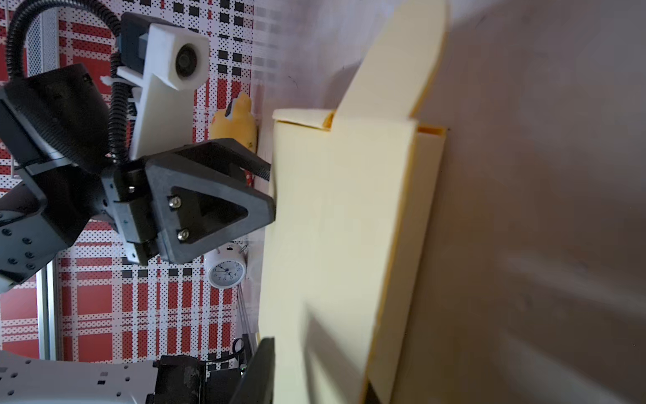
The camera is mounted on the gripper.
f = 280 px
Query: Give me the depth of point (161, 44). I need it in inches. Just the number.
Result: 5.9
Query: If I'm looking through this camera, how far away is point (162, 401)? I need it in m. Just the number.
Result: 0.356
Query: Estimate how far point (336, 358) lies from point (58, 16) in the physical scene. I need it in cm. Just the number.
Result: 82.9
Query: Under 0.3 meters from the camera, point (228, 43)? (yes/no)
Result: no
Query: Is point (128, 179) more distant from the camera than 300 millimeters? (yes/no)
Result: no
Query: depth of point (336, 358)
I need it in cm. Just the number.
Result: 6.7
